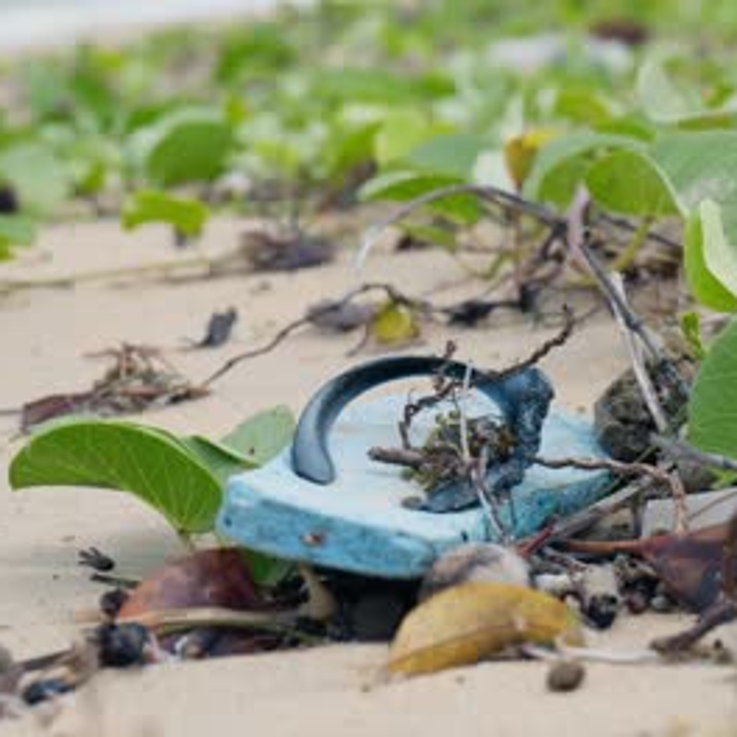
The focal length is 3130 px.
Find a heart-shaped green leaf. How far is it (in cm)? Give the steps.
Pixel: (152, 462)
Edges: (9, 467), (286, 445)
Apparent size = sqrt((286 - 9)**2 + (467 - 445)**2) = 278 px
Physical size ~ 9.4 cm
Depth = focal length * physical size / apparent size = 3130 * 9.4 / 278 = 105.8 cm
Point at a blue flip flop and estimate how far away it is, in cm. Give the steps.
Pixel: (381, 498)
Edges: (221, 509), (598, 448)
Apparent size = sqrt((598 - 221)**2 + (509 - 448)**2) = 382 px
Physical size ~ 12.5 cm
Depth = focal length * physical size / apparent size = 3130 * 12.5 / 382 = 102.4 cm
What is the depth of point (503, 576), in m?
0.986
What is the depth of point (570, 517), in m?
1.081
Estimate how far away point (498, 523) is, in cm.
104.2
